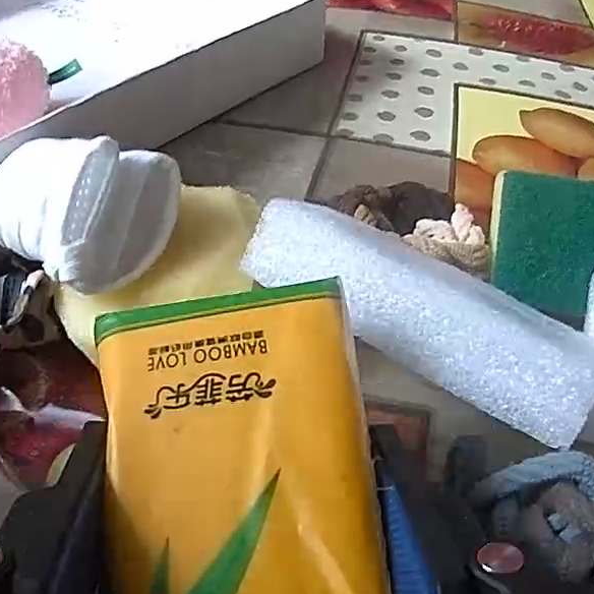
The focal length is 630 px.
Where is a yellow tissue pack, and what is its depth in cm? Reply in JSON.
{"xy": [248, 483], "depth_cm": 9.5}
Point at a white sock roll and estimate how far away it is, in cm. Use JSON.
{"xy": [80, 209], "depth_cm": 15.0}
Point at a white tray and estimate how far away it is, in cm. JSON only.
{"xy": [196, 67], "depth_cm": 25.2}
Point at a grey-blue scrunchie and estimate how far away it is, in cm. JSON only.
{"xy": [553, 514], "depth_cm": 10.7}
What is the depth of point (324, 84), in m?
0.31
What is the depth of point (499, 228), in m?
0.17
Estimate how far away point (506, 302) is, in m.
0.14
